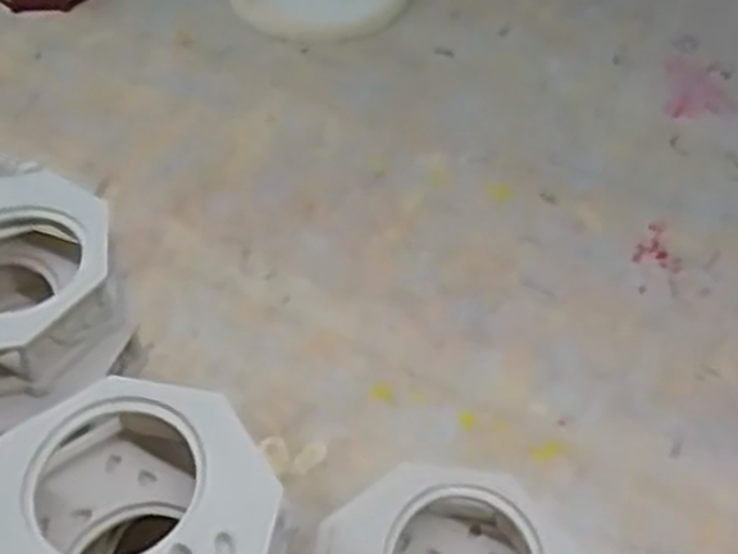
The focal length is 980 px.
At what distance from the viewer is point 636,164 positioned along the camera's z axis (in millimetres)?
762

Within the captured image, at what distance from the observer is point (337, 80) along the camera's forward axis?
81.3cm

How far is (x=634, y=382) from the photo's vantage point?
0.631 m

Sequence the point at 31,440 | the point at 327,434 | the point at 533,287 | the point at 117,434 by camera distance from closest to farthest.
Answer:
1. the point at 31,440
2. the point at 117,434
3. the point at 327,434
4. the point at 533,287

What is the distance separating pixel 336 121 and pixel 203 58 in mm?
146

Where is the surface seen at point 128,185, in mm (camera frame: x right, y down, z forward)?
(-183, -70, 741)

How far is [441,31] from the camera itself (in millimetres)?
865

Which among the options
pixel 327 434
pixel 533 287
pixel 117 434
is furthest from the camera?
pixel 533 287

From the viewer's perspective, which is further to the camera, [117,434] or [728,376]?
[728,376]

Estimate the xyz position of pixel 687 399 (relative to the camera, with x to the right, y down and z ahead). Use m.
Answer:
(0.200, 0.076, 0.624)

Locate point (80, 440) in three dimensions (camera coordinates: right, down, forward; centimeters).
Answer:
(-12.5, 7.0, 42.8)

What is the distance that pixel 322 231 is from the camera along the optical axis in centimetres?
70.5

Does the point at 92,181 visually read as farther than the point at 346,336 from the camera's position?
Yes

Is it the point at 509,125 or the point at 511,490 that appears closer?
the point at 511,490

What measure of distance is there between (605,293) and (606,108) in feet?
0.667

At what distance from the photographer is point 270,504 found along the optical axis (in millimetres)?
377

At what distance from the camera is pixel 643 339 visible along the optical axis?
65.2cm

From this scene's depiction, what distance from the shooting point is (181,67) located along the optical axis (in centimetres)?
82.4

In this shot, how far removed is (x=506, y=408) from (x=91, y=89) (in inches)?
17.36

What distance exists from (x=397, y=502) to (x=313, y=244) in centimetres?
27.6

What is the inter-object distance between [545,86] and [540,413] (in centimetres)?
32.7

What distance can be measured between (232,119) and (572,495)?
39.2 cm

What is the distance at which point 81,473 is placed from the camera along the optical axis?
0.423 meters
